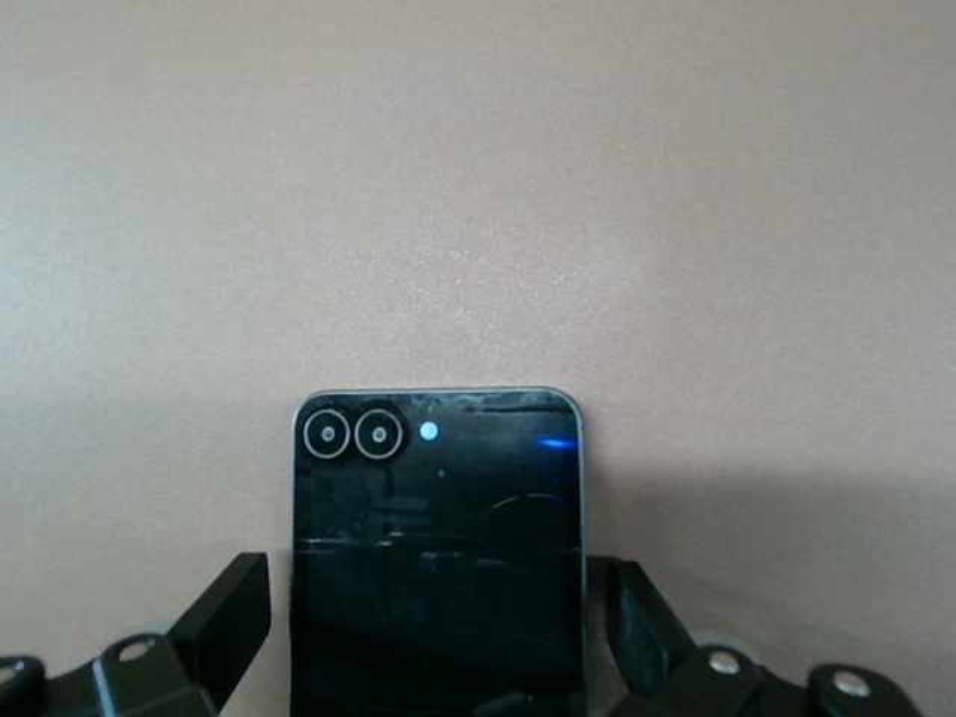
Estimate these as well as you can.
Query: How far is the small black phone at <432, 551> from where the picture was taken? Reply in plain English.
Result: The small black phone at <432, 551> sits about 13.9 centimetres away.
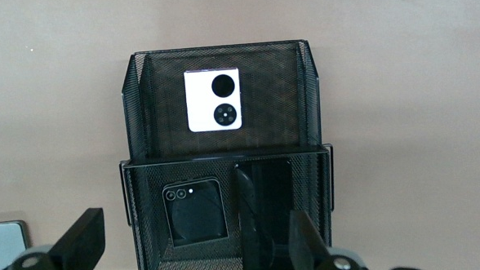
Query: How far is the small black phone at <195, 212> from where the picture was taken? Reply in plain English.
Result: The small black phone at <195, 212> sits about 39.9 centimetres away.
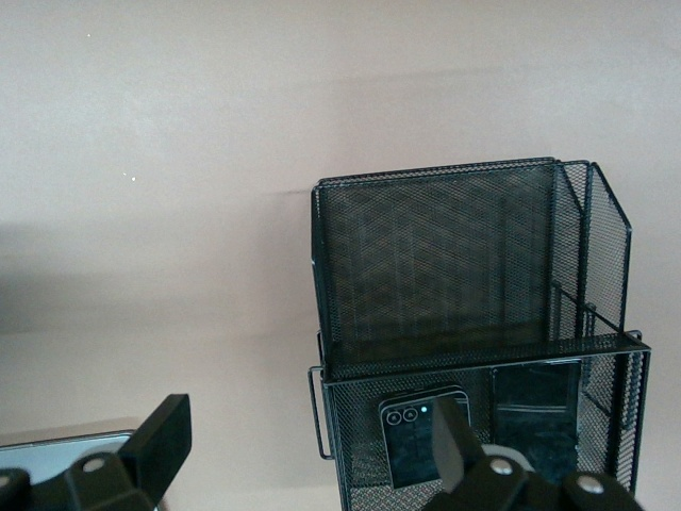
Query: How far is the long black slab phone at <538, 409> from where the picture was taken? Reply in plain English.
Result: The long black slab phone at <538, 409> sits about 33.4 centimetres away.
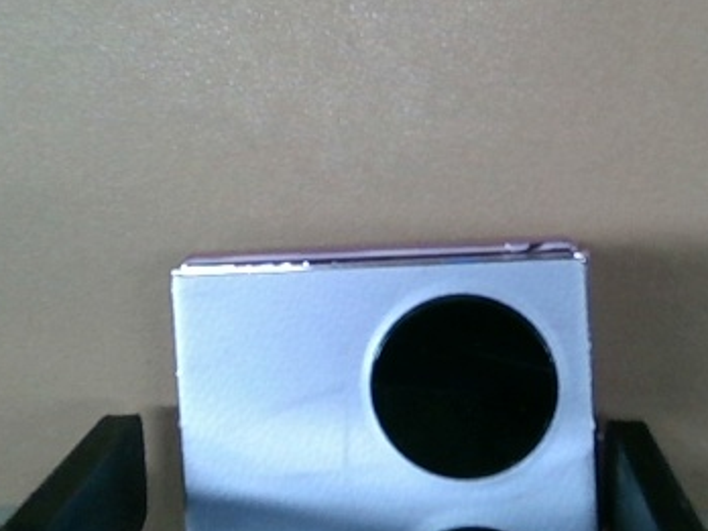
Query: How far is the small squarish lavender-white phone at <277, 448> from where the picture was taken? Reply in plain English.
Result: The small squarish lavender-white phone at <277, 448> sits about 13.1 centimetres away.
